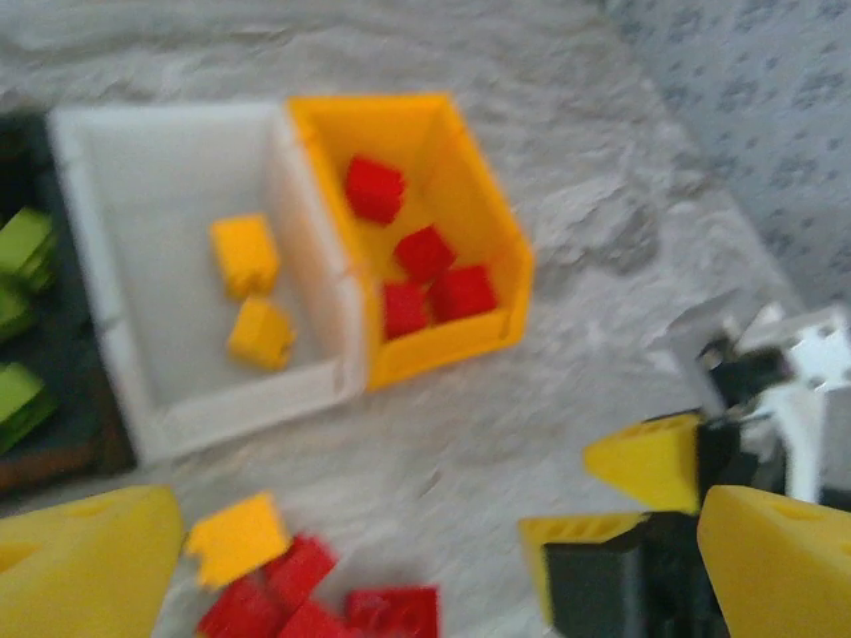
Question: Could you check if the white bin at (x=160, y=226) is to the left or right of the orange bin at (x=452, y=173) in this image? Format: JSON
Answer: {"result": "left"}

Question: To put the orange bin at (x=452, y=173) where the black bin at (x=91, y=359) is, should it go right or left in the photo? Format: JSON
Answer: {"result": "left"}

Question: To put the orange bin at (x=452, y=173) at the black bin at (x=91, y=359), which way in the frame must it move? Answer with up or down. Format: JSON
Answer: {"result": "down"}

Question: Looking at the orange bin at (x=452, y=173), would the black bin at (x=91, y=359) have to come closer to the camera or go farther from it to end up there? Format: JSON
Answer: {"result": "farther"}

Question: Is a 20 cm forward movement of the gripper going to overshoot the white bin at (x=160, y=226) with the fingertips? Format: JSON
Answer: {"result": false}

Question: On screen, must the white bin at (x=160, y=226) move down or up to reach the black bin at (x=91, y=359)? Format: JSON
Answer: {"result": "down"}

